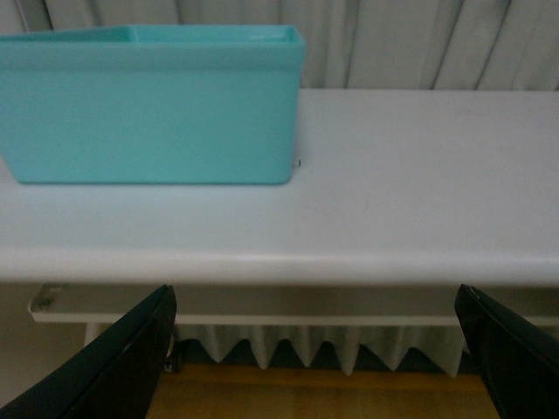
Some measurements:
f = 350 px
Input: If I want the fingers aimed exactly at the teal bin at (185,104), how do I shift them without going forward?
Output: 3.2 inches left, 0.3 inches up
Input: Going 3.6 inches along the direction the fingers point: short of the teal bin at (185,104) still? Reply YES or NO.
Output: YES
